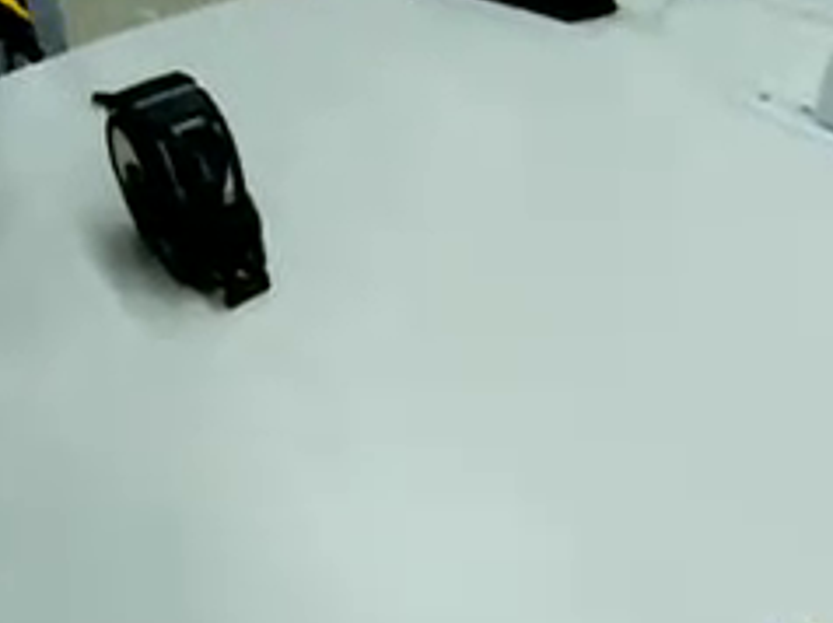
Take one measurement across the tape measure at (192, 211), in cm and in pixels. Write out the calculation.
Physical span ≈ 10.9 cm
Edge pixels: (148, 81), (222, 300)
Span in pixels = √((222 - 148)² + (300 - 81)²) = 231 px
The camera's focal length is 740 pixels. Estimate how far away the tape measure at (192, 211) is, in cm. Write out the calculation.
Distance = focal length × physical span / span in pixels = 740 × 10.9 / 231 = 34.9 cm
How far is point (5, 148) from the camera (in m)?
0.502
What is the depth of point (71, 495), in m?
0.247
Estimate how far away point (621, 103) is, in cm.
44.6
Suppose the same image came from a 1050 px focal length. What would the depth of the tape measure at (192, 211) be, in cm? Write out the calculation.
Distance = focal length × physical span / span in pixels = 1050 × 10.9 / 231 = 49.5 cm
